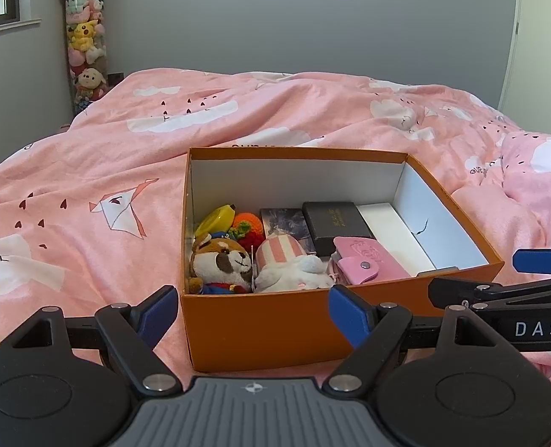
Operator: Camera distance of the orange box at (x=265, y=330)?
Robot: 8.7 inches
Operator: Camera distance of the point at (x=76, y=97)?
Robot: 63.8 inches
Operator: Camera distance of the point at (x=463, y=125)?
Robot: 34.6 inches
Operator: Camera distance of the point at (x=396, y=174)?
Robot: 16.4 inches
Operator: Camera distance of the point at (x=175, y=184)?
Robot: 17.4 inches
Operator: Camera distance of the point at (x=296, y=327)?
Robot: 8.9 inches
